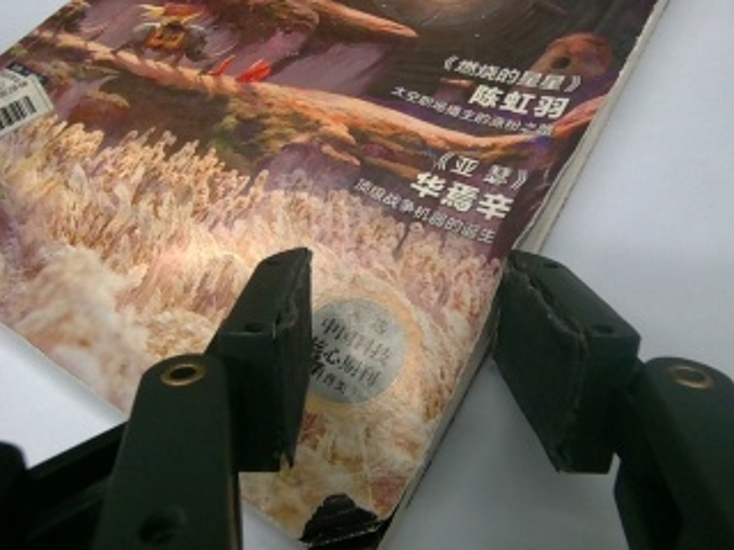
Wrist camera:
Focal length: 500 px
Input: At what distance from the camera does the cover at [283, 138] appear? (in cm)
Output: approximately 12.7 cm
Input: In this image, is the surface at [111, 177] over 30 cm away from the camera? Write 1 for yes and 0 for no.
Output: 0
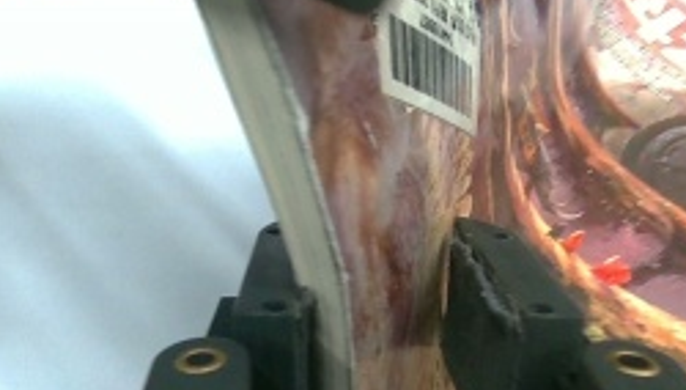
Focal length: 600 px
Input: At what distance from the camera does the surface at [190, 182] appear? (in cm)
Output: approximately 16.0 cm
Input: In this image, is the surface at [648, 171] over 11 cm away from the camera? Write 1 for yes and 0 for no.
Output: 1
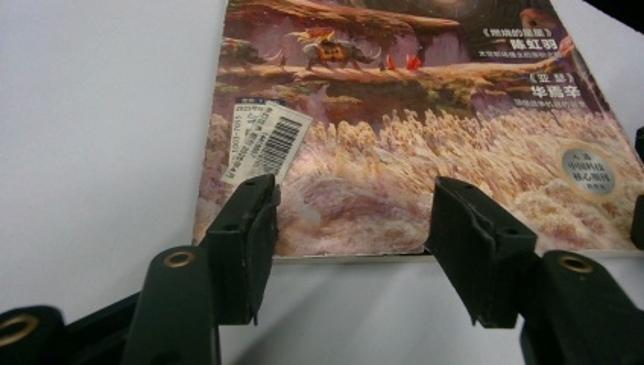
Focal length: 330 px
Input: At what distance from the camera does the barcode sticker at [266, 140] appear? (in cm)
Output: approximately 12.5 cm
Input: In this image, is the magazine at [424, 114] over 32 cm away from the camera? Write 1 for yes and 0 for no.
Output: 0
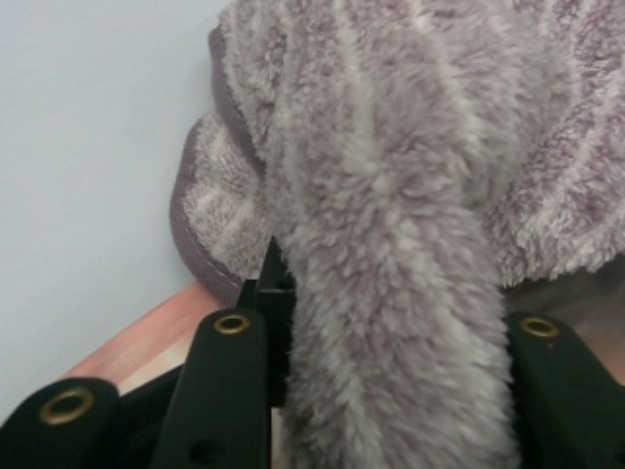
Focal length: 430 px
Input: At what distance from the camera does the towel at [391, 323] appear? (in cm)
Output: approximately 6.5 cm
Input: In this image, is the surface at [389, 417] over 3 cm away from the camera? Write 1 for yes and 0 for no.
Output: 1
